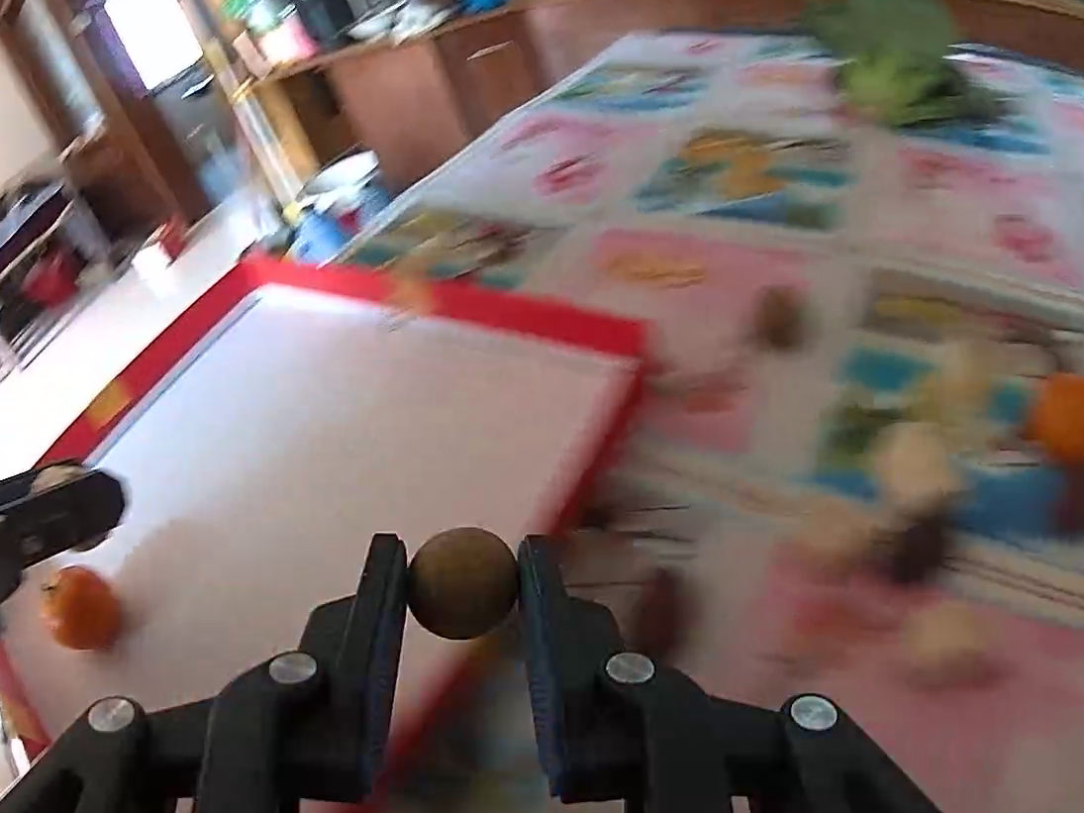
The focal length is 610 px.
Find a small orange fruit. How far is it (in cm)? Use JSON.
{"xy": [78, 605], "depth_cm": 19.5}
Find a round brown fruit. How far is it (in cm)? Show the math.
Pixel: (464, 581)
Endpoints: (463, 527), (463, 641)
Apparent size = 641 − 527 = 114 px
True size ≈ 2.2 cm
Distance from the camera = focal length × true size / apparent size = 610 × 2.2 / 114 = 11.8 cm
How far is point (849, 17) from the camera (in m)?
0.28
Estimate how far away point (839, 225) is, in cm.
25.7
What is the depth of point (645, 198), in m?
0.33
